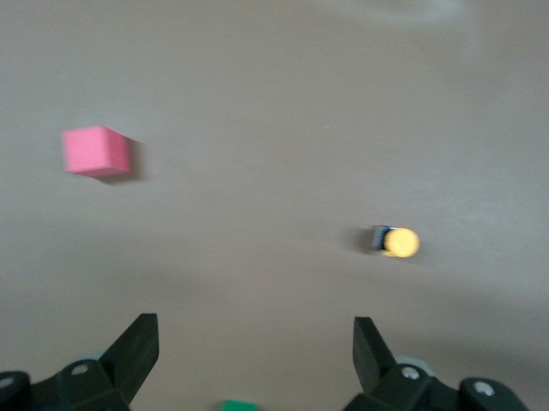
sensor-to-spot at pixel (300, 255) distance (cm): 50.6
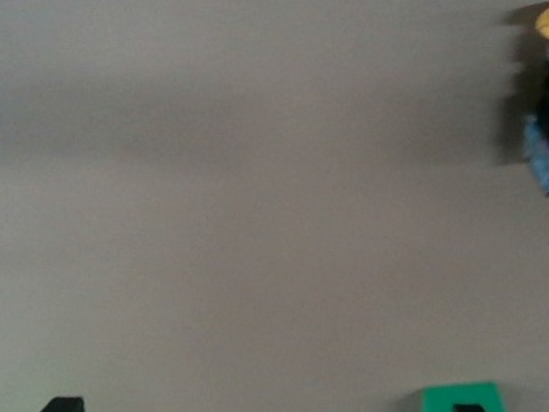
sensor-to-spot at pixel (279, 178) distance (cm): 31.3
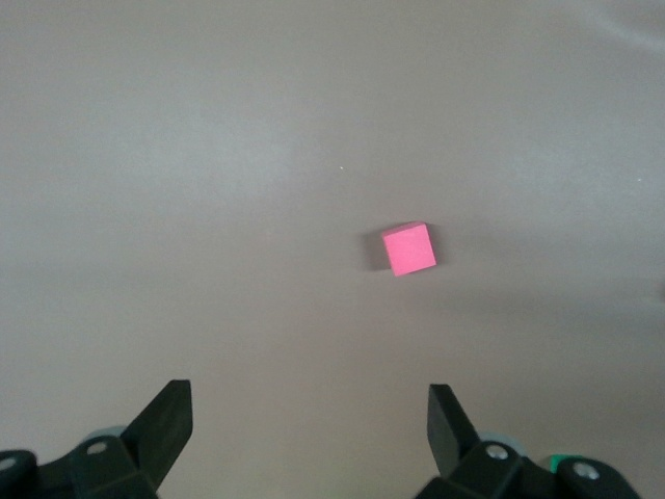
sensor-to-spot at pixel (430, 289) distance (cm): 62.4
